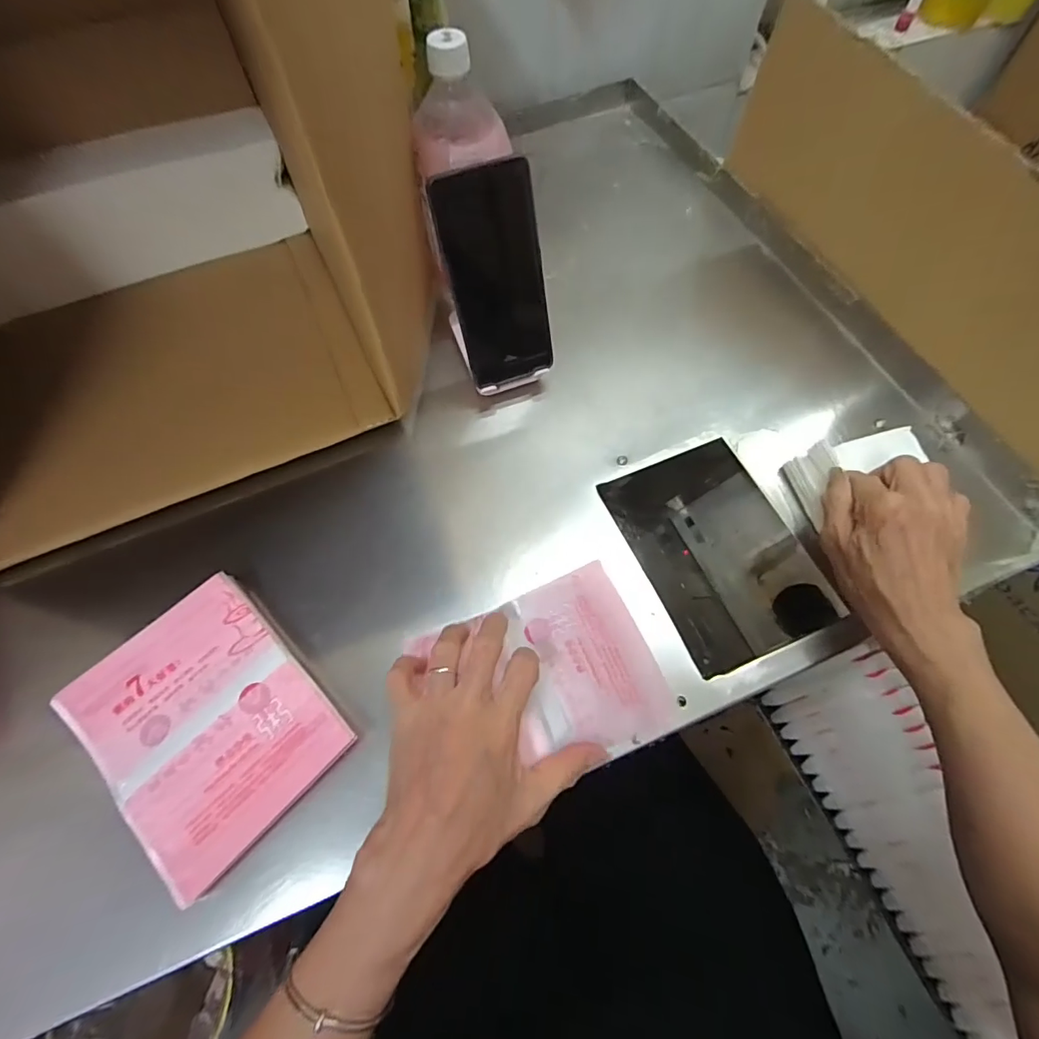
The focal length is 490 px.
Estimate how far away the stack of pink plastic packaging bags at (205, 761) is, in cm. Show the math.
Opposite edges: (128, 638), (270, 827)
Physical size across the line of sight ≈ 15.4 cm
Size in pixels = sqrt((270 - 128)^2 + (827 - 638)^2) = 236 px
Depth = focal length * physical size / size in pixels = 490 * 15.4 / 236 = 32.0 cm
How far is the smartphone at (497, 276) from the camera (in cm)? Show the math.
Opposite edges: (474, 165), (517, 387)
Physical size across the line of sight ≈ 18.6 cm
Size in pixels = sqrt((517 - 474)^2 + (387 - 165)^2) = 226 px
Depth = focal length * physical size / size in pixels = 490 * 18.6 / 226 = 40.3 cm
